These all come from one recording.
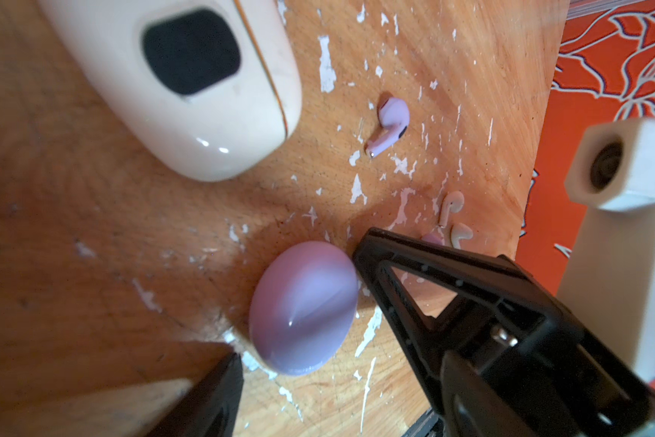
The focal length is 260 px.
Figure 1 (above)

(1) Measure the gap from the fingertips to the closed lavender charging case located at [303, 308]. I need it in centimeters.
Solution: 2.4
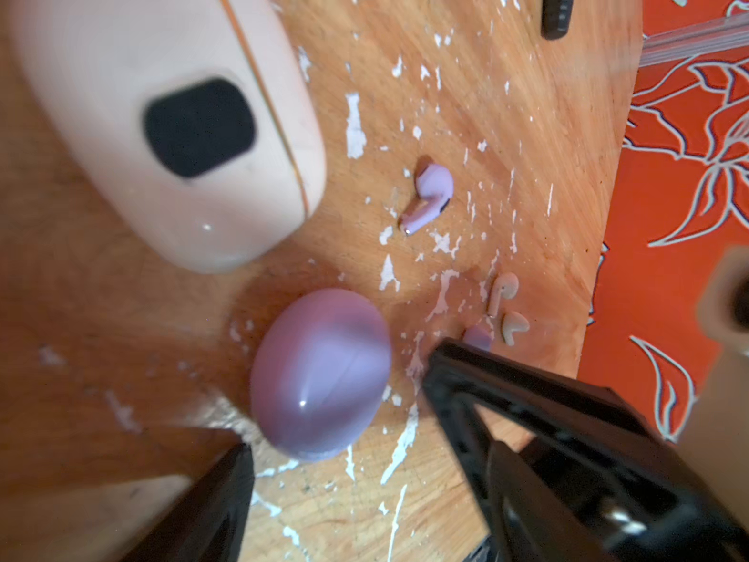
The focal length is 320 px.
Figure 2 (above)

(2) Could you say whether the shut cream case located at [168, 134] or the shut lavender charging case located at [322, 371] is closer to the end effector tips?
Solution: shut lavender charging case
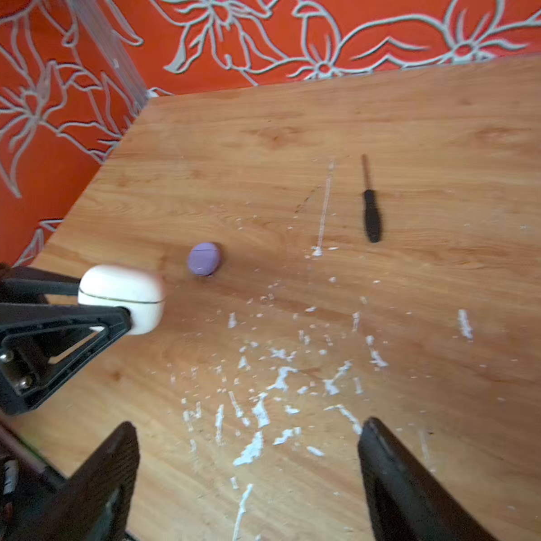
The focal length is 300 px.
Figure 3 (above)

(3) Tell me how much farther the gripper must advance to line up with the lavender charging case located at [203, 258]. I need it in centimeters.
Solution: 33.4
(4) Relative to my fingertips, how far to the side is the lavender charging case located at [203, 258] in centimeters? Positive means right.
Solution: -6.4
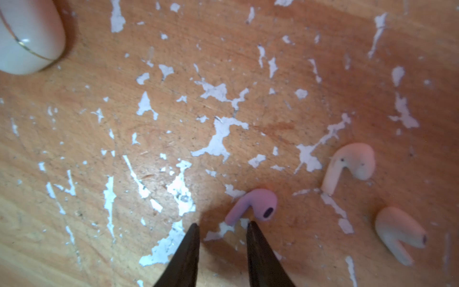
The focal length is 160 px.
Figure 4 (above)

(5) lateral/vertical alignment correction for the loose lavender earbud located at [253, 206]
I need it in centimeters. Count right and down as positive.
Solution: (1.8, -1.3)
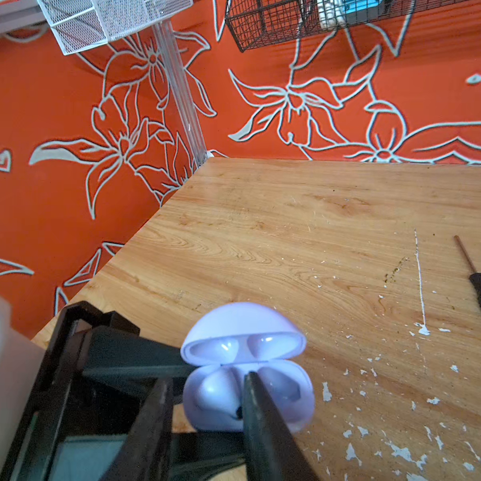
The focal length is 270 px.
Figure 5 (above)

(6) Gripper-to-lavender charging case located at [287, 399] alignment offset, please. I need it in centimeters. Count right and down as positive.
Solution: (3.0, 0.7)
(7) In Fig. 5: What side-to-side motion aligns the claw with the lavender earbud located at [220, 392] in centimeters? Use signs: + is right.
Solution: 0.5
